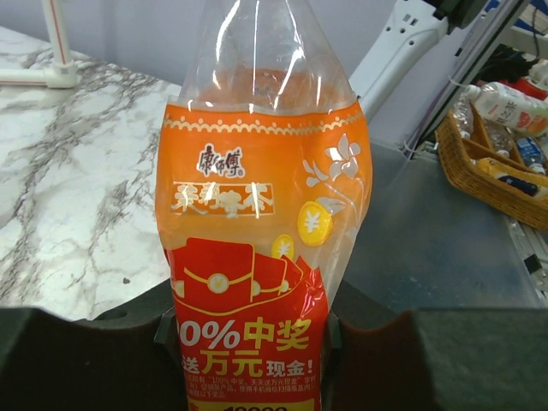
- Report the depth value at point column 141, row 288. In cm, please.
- 40.9 centimeters
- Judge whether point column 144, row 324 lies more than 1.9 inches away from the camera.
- yes
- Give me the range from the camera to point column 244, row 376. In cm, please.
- 7.8 centimeters
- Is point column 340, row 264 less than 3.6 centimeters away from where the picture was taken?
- no
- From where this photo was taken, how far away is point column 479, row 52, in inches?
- 22.6 inches
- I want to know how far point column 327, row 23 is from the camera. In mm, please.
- 637 millimeters
